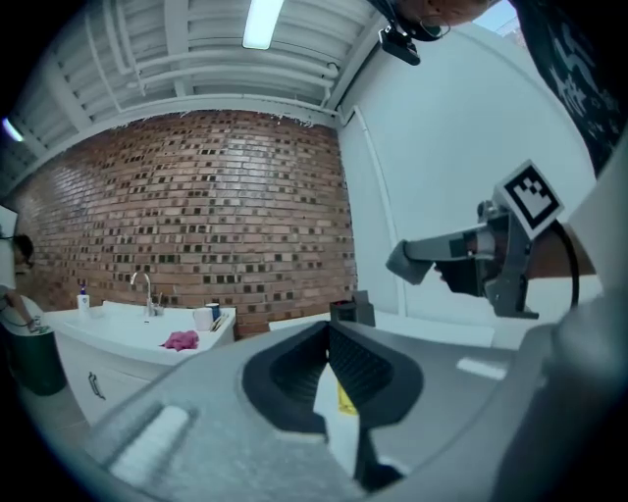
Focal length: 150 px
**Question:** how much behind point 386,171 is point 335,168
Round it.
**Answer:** That's about 39 cm.

